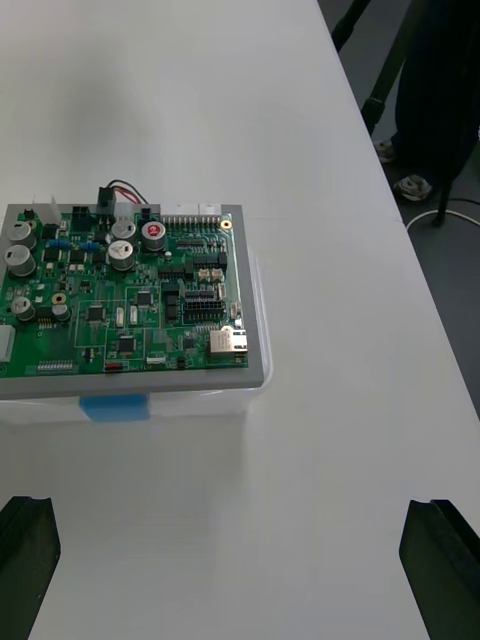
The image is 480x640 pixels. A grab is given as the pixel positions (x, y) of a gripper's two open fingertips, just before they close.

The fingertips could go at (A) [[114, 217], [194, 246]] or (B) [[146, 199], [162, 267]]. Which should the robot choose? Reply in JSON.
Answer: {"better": "B", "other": "blocked"}

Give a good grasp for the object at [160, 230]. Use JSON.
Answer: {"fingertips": [[132, 206], [168, 261]]}

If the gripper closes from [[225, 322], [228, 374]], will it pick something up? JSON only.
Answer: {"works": true}

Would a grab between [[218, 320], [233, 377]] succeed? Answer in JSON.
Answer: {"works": true}

